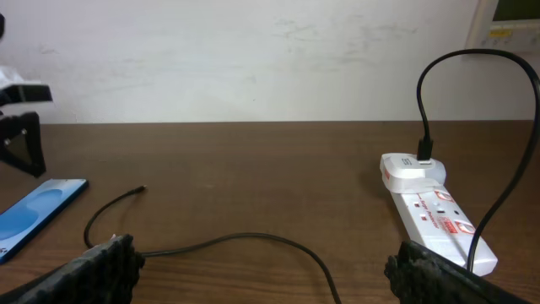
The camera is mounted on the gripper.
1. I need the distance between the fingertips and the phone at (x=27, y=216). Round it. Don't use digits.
Forty-three centimetres.
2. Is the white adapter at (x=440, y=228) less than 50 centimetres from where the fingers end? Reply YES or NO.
YES.
